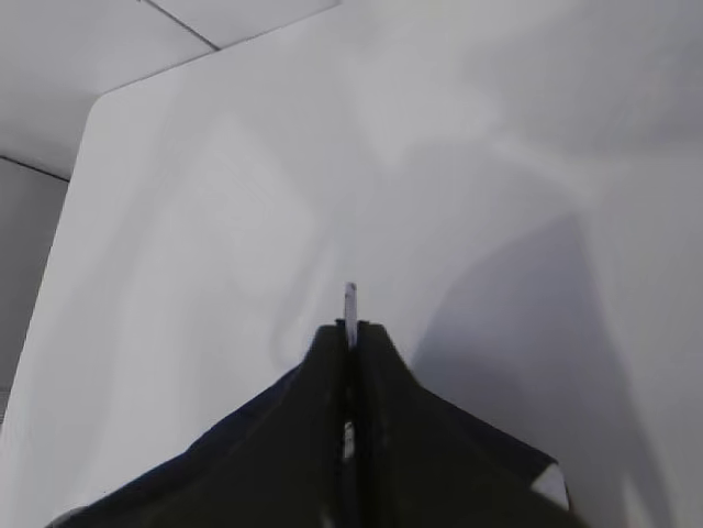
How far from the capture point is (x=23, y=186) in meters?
1.065

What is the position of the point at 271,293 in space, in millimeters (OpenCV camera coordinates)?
(-65, 39, 428)

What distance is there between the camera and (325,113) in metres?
0.453

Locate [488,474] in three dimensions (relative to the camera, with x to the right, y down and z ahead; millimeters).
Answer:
(16, 28, 66)

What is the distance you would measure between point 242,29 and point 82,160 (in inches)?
11.51

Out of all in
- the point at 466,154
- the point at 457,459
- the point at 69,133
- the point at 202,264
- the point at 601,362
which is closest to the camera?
the point at 457,459

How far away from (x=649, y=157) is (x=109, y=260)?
51.1 centimetres

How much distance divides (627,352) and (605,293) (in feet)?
0.105

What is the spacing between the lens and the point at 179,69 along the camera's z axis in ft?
1.992

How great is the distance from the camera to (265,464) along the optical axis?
6.8 cm

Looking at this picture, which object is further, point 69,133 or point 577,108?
point 69,133

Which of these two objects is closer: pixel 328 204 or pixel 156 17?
pixel 328 204

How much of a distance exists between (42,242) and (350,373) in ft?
3.805

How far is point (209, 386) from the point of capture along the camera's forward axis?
0.434 meters

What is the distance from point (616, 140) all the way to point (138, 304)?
43.2 centimetres

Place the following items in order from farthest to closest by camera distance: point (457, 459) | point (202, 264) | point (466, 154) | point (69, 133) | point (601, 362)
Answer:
1. point (69, 133)
2. point (202, 264)
3. point (466, 154)
4. point (601, 362)
5. point (457, 459)

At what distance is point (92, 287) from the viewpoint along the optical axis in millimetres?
579

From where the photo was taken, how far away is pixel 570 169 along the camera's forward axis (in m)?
0.319

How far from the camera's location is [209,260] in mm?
485

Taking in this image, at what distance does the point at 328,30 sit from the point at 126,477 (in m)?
0.417

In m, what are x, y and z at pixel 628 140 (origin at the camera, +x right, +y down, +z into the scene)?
(0.154, -0.058, 0.305)

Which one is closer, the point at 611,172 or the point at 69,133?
the point at 611,172

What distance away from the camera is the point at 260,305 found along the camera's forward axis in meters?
0.432
